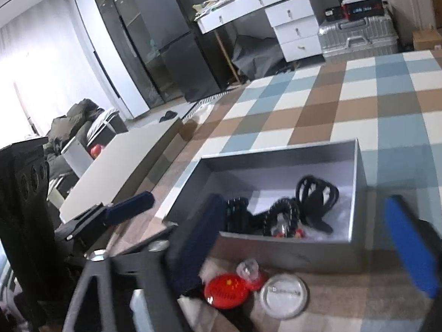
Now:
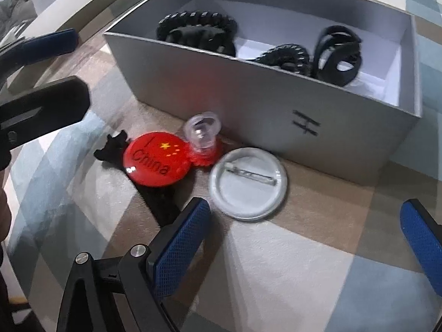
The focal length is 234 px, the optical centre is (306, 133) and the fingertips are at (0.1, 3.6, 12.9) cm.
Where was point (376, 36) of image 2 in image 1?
[339, 162]
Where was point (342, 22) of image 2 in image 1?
[314, 162]
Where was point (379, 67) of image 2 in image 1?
[348, 181]
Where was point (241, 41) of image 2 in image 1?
[256, 193]
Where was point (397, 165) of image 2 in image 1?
[385, 250]
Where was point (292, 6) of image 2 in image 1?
[278, 164]
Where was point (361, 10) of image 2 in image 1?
[322, 152]
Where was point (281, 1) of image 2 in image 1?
[269, 163]
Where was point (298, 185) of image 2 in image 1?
[315, 288]
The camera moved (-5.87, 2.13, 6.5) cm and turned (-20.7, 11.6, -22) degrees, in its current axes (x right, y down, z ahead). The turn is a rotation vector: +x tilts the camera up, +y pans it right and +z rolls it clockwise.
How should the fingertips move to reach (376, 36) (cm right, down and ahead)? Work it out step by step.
Same point in image 1: (339, 162)
Lens distortion: too large to triangulate
Estimated depth ≈ 15.3 cm
Right of the camera ≈ 5.0 cm
Down from the camera ≈ -7.0 cm
Offset = (right, down, depth) − fingertips = (5.0, -7.0, 15.3) − (0.1, 3.6, 12.9) = (4.9, -10.6, 2.4) cm
If I closed now, would that point be between the fingertips? no
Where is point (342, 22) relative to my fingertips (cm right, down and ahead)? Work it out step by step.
Same point in image 1: (314, 162)
Lens distortion: significant, but it mostly cancels in the depth
Corrected for the turn = (314, 162) rotated by (20.7, -11.6, 22) degrees = (271, 69)
Shift in x = 271 − 342 = -71 px
Pixels from centre = 271 − 306 = -35 px
Depth = (focal length × move right − pixels from centre × move ahead) / shift = (234 × (-5.87) − (-35) × 6.5) / (-71) = (-1373.58 − (-227.5)) / (-71) = -1146.08 / (-71) = 16.1 cm
Right of the camera ≈ 2.7 cm
Down from the camera ≈ -8.3 cm
Offset = (right, down, depth) − fingertips = (2.7, -8.3, 16.1) − (0.1, 3.6, 12.9) = (2.6, -11.9, 3.2) cm
If I closed now, would that point be between the fingertips? no
